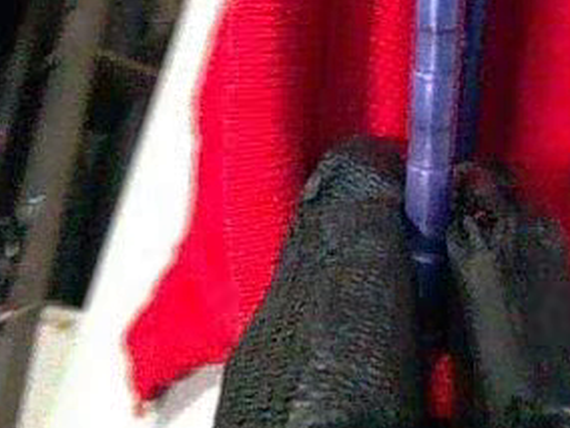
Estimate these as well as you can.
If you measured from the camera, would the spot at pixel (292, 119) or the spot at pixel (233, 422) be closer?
spot at pixel (233, 422)
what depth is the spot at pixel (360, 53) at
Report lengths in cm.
10.8
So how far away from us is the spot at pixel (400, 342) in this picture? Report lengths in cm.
6.4
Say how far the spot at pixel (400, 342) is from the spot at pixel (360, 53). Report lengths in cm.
5.4
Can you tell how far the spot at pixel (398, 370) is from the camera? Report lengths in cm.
6.2
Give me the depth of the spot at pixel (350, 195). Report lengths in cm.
7.8
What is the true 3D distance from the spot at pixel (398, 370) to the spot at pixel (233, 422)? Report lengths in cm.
1.3
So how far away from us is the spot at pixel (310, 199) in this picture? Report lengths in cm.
8.0
